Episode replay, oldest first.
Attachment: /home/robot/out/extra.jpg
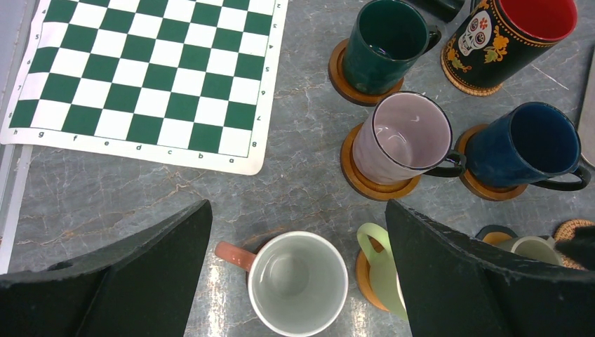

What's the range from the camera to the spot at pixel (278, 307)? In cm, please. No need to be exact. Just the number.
29
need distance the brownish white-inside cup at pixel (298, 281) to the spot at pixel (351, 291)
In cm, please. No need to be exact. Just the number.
7
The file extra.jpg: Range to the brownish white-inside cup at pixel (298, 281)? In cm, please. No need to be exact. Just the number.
34
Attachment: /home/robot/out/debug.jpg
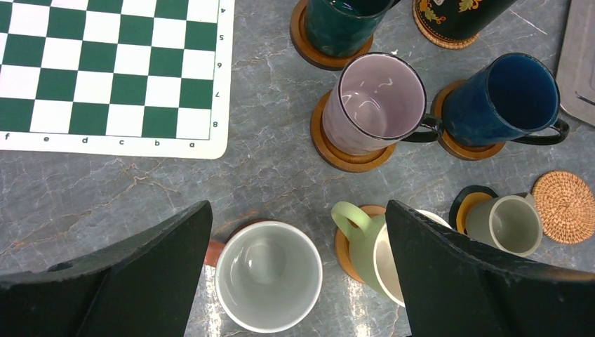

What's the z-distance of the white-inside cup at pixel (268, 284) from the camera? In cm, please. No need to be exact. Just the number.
31
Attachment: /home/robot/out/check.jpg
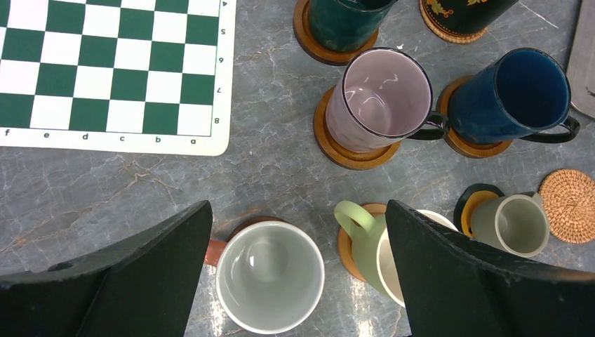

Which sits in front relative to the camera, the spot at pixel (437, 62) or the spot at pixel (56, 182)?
spot at pixel (56, 182)
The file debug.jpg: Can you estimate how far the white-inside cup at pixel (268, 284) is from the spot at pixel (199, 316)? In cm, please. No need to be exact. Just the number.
8
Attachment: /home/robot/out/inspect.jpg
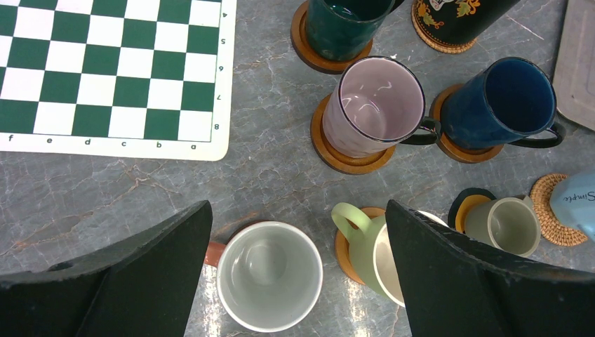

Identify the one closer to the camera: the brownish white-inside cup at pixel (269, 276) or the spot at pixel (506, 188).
brownish white-inside cup at pixel (269, 276)
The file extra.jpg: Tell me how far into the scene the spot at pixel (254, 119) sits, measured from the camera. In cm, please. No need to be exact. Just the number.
39
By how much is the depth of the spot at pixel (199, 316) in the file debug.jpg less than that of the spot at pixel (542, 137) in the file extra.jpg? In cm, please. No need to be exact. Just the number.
6
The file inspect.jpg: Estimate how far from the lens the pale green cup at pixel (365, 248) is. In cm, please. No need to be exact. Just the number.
26
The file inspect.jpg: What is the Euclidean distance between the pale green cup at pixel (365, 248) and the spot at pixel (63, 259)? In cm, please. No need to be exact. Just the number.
30
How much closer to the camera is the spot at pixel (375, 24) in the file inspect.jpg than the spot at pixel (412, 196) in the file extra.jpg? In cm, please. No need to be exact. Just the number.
8
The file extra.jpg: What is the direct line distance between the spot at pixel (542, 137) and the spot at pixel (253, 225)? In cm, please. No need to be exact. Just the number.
37
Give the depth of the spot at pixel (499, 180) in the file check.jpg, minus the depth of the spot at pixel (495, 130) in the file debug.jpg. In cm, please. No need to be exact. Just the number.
6
